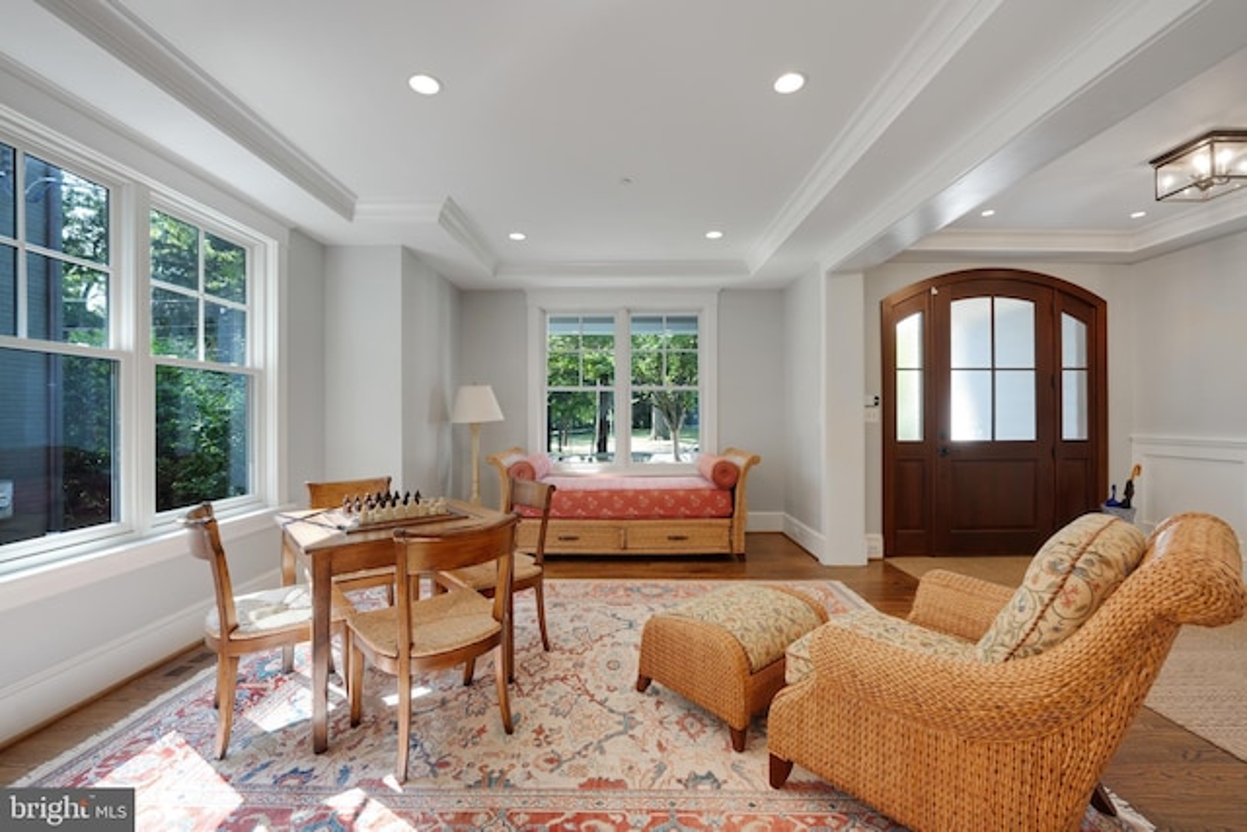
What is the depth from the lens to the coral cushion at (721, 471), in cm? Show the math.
Edge pixels: (696, 466), (741, 466)
Physical size across the view: about 37.4 cm
Size in pixels = 741 - 696 = 45 px
Focal length: about 500 px
Depth = focal length * physical size / size in pixels = 500 * 37.4 / 45 = 415.6 cm
